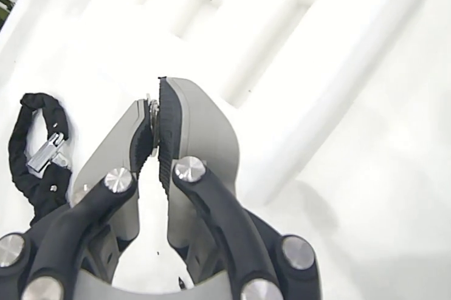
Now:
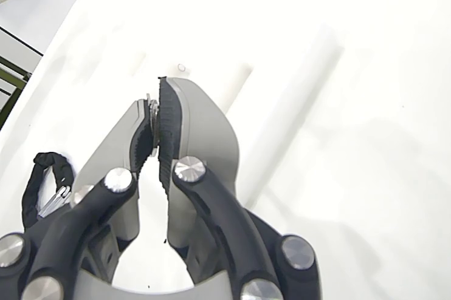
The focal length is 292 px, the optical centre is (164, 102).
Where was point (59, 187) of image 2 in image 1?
[51, 134]
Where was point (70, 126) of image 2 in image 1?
[62, 64]
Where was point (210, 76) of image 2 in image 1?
[248, 9]
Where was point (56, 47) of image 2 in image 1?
out of view
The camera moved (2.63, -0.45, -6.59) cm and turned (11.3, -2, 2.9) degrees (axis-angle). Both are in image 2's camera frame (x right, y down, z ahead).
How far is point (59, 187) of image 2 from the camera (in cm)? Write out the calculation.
In image 1: (51, 134)
Lens distortion: small
Without the rotation = (51, 134) rotated by (-11.3, 2, -2.9) degrees = (61, 199)
Shift in y = 199 - 187 = 12 px
Pixels from centre = 199 - 102 = 97 px
Depth = (focal length * move down - pixels from centre * move ahead) / shift = (292 * (-0.45) - 97 * (-6.59)) / 12 = (-131.4 - (-639.23)) / 12 = 507.83 / 12 = 42.3 cm
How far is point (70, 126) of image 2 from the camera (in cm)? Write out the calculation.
In image 1: (62, 64)
Lens distortion: small
Without the rotation = (62, 64) rotated by (-11.3, 2, -2.9) degrees = (73, 127)
Shift in x = 73 - 70 = 3 px, too small to triangulate
Depth ~ 52.2 cm
